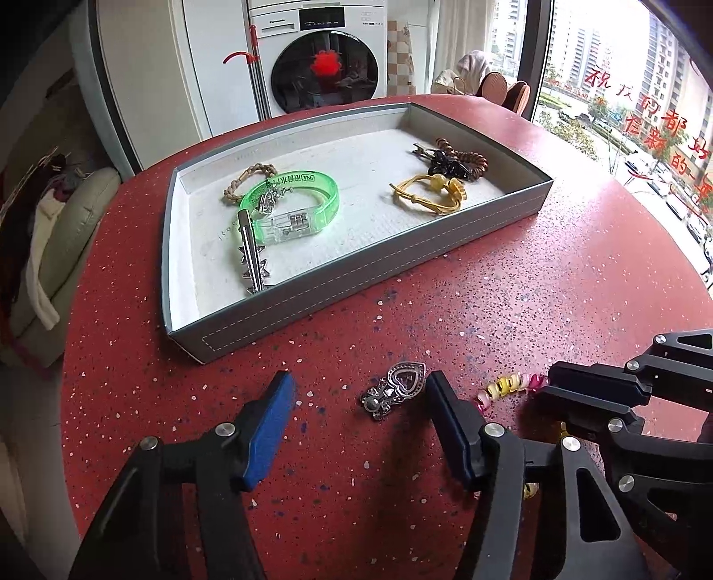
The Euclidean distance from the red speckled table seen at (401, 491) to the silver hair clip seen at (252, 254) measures 14.7 cm.
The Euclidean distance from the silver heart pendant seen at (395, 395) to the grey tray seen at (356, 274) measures 6.2 cm.
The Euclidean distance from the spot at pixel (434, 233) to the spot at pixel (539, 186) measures 11.3 cm.
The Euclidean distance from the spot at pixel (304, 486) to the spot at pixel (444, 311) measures 11.5 cm.
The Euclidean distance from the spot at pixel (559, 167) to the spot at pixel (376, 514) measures 41.7 cm.
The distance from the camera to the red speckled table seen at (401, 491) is 9.8 cm.
